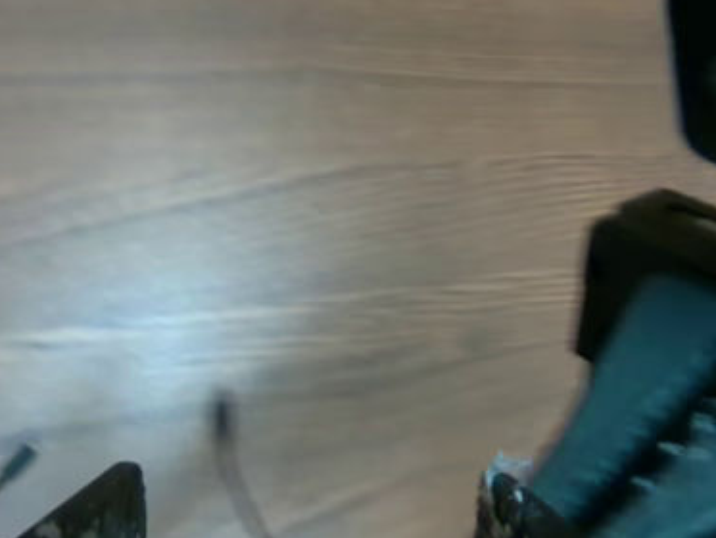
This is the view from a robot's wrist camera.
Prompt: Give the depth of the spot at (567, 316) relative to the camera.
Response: 645 mm

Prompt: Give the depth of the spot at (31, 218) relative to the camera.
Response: 472 mm

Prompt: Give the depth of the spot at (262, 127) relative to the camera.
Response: 564 mm

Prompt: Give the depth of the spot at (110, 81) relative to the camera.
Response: 521 mm

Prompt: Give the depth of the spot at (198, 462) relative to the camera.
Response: 480 mm

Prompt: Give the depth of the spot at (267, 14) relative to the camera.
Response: 593 mm

